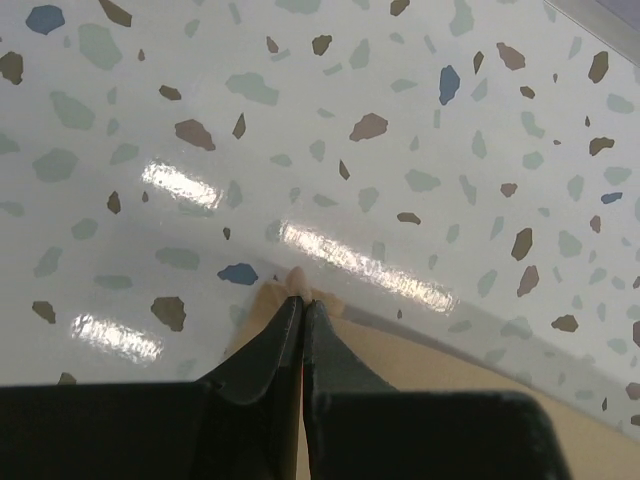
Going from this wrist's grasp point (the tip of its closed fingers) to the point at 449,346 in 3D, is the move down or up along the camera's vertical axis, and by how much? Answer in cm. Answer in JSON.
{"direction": "down", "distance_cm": 3.6}

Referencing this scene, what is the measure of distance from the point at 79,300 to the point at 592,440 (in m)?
0.318

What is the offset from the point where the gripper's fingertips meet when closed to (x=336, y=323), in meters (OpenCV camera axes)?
(0.014, 0.018, 0.060)

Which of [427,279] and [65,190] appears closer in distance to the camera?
[65,190]

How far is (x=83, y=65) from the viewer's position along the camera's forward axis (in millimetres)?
179

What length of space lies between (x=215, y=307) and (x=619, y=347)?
25.6 centimetres

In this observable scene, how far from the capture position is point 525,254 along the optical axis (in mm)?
233

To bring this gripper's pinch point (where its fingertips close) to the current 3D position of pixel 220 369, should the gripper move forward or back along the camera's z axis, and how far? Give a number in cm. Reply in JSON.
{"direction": "back", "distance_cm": 6.6}

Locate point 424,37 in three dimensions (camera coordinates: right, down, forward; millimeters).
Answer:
(54, -113, 213)

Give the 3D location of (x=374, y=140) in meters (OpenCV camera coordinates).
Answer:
(0.026, -0.055, 0.210)

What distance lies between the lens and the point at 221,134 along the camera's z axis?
0.636 ft

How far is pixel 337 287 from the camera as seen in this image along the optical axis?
211 mm

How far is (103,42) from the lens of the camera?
180mm

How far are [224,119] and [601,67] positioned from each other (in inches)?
9.02

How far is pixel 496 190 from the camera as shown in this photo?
227 millimetres

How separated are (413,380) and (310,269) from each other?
0.088 metres

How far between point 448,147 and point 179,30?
0.152 m

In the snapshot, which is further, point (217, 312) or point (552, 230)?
point (552, 230)

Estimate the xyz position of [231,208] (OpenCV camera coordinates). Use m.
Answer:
(-0.048, -0.018, 0.197)

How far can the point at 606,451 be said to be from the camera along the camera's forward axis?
0.834 feet

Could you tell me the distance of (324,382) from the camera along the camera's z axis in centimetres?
7.5

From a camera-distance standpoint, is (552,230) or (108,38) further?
(552,230)

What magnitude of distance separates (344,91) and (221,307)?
12.9cm

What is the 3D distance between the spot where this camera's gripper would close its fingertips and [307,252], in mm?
61

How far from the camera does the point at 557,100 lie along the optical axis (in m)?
0.232
